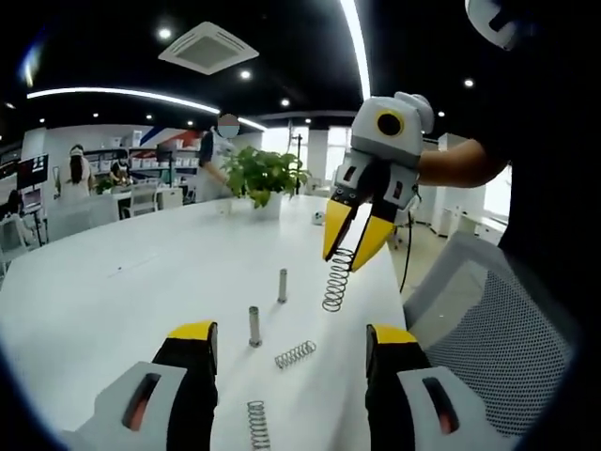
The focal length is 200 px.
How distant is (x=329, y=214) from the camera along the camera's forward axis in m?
0.16

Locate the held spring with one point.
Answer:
[335,279]

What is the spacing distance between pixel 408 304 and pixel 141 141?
5.60 metres

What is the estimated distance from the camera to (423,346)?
0.760 feet

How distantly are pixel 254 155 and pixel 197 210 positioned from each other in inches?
18.67

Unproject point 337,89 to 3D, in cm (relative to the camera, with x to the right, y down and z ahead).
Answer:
(83.4, -289.5, 317.3)

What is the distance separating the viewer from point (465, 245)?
0.23m

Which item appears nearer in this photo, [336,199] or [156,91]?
[336,199]

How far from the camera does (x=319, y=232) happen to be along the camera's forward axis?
0.73 meters

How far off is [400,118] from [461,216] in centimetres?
369.6

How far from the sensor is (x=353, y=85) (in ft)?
9.49

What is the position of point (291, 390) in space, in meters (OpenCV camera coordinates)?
(-0.005, 0.159, 0.157)

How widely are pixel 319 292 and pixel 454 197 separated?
4.61 metres

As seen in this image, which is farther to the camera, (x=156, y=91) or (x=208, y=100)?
(x=208, y=100)

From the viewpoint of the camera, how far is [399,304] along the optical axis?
0.31 metres

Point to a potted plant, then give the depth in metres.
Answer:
(263, 178), 0.804 metres

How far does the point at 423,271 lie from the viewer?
2161 mm

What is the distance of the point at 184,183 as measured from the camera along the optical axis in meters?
4.11

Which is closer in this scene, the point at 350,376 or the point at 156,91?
the point at 350,376
